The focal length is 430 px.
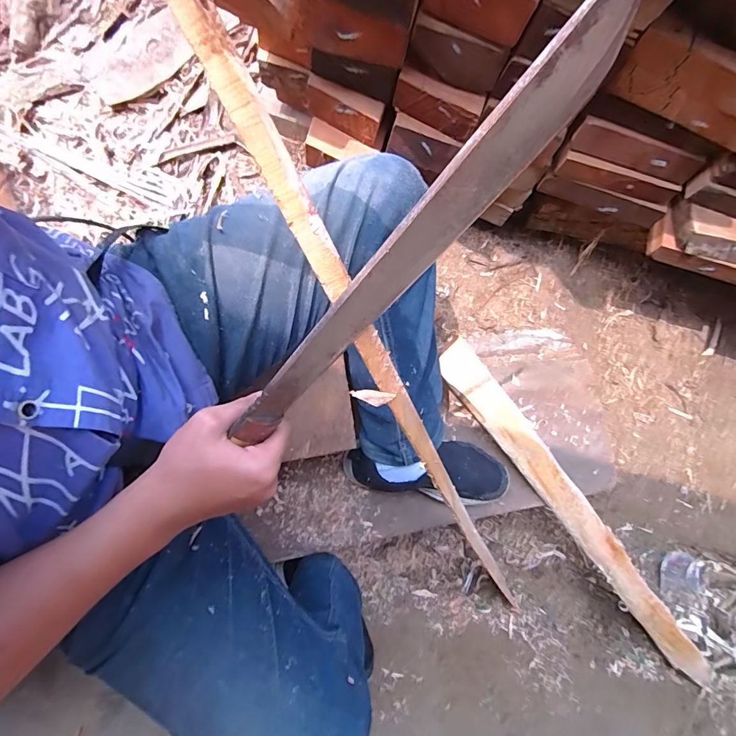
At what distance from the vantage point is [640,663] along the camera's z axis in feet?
2.81

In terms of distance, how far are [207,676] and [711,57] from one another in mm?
817

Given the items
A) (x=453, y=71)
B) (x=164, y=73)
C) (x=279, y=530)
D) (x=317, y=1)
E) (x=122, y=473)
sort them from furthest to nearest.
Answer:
(x=164, y=73) → (x=279, y=530) → (x=453, y=71) → (x=317, y=1) → (x=122, y=473)

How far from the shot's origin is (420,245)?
0.23 meters

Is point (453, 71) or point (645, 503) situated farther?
point (645, 503)

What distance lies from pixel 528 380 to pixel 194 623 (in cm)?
64.1

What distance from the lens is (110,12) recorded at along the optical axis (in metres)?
0.92

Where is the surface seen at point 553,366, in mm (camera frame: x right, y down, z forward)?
(348, -3, 797)

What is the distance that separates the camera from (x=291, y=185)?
0.21 metres

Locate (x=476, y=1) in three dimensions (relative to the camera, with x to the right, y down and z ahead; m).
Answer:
(0.123, -0.417, 0.485)

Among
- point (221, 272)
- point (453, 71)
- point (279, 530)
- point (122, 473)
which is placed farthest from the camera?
point (279, 530)

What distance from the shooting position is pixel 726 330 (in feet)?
3.06

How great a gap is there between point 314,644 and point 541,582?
65.2 cm

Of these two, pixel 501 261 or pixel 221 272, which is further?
pixel 501 261

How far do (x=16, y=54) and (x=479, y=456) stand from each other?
47.64 inches

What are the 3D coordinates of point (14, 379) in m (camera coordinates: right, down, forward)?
(-0.210, 0.007, 0.253)

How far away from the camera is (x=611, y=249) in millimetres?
902

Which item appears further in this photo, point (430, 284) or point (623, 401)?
point (623, 401)

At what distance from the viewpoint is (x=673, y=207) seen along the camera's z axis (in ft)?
2.21

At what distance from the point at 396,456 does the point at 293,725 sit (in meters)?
0.33

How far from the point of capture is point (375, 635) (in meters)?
0.82

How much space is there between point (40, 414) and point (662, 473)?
1.04 m

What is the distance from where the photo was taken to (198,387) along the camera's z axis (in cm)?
42.9
